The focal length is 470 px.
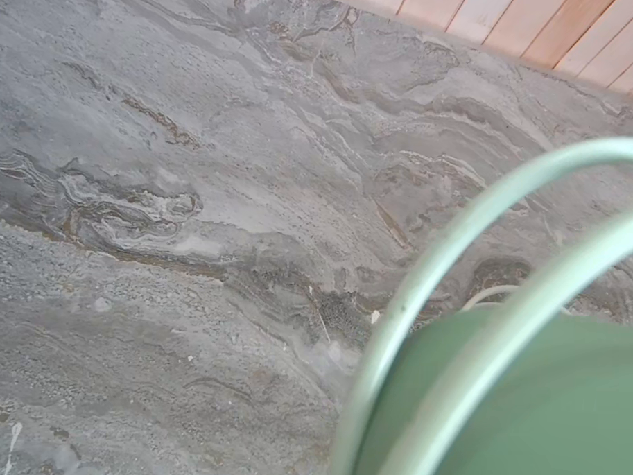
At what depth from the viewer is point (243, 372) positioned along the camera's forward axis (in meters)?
0.350

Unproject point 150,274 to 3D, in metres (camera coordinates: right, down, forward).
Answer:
(-0.125, 0.027, 0.357)

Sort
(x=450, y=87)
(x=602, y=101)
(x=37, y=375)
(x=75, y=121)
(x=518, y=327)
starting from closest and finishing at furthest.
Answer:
(x=518, y=327) → (x=37, y=375) → (x=75, y=121) → (x=450, y=87) → (x=602, y=101)

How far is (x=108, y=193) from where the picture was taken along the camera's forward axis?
0.374m

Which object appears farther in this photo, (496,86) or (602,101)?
(602,101)

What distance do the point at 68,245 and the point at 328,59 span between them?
32.2cm

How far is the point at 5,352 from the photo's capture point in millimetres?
306

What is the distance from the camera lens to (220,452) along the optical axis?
32.1cm

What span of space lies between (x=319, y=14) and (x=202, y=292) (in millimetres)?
349

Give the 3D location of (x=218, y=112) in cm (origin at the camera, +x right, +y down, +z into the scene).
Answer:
(-9.1, -10.6, 44.3)

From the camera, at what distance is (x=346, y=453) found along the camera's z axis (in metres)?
0.088

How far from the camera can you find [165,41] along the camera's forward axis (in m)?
0.457

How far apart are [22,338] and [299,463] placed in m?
0.203

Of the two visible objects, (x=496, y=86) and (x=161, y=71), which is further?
(x=496, y=86)

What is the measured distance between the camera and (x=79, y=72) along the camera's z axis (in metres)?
0.412

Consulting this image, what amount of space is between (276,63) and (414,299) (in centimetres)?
44.7

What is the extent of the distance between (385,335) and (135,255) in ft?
1.016

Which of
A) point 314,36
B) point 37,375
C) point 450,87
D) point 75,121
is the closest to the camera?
point 37,375

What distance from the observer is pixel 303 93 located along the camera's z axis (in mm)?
490

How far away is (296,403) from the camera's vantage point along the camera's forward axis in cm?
35.3

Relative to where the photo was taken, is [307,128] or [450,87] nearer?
[307,128]

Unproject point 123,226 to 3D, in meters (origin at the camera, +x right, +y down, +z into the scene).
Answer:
(-0.148, -0.007, 0.367)

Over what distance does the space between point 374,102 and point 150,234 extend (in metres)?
0.281
